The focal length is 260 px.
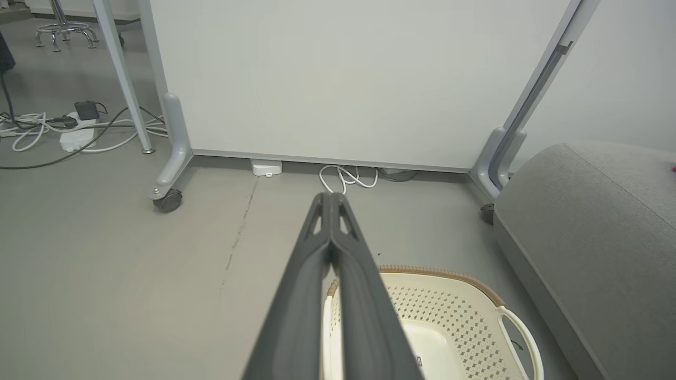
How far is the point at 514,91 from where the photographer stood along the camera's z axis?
72.5 cm

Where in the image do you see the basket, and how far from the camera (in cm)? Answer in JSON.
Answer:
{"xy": [449, 311], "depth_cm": 48.4}

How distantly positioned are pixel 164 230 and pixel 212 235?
115 millimetres

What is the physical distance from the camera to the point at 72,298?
467 millimetres

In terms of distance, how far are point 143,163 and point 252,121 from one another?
39.6 cm

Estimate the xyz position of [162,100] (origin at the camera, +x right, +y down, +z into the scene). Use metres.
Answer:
(-0.460, -0.218, 0.663)

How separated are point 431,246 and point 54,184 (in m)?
1.056

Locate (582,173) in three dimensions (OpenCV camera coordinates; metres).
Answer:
(0.461, -0.018, 0.471)

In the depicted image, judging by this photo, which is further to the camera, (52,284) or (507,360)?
(52,284)

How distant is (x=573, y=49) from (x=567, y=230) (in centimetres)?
52.2

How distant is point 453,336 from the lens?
48.6 centimetres

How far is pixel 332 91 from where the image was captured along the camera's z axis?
0.686 metres

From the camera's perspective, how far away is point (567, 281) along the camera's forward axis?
1.488ft

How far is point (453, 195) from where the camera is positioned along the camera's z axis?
0.894 meters

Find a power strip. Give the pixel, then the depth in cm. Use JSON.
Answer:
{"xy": [74, 137], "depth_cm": 82.0}

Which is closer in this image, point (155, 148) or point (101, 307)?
point (101, 307)

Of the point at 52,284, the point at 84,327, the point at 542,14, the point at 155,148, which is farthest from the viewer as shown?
the point at 155,148

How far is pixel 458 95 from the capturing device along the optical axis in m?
0.719

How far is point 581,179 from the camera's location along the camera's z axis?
46.8 cm
